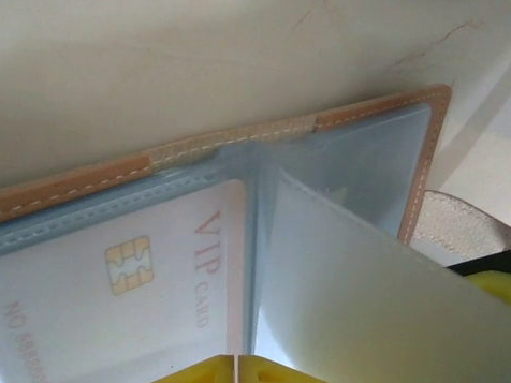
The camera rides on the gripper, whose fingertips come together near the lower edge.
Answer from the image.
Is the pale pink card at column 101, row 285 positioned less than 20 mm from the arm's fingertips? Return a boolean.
false
